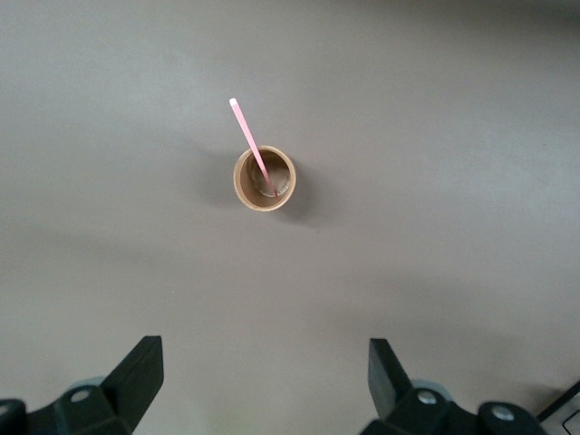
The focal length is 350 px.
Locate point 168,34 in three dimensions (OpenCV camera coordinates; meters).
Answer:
(-0.193, -0.285, 0.539)

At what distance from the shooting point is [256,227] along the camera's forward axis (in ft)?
1.922

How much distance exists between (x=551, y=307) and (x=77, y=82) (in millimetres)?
869

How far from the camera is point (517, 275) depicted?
1.916 ft

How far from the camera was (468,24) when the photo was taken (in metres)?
0.524

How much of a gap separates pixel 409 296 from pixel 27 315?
2.223 ft

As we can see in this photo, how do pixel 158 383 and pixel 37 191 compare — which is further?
pixel 37 191

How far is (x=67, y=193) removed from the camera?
586 millimetres

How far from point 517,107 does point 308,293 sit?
44.5cm

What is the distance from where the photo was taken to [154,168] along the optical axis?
0.575 meters

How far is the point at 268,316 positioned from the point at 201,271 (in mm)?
140

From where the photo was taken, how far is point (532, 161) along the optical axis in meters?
0.554

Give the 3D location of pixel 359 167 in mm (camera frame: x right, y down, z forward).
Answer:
(108, -83, 564)

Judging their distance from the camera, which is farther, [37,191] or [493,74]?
[37,191]

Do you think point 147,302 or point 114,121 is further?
point 147,302

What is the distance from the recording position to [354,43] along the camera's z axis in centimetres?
53.3

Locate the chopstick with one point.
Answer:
(250, 138)

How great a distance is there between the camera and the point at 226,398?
0.639 meters
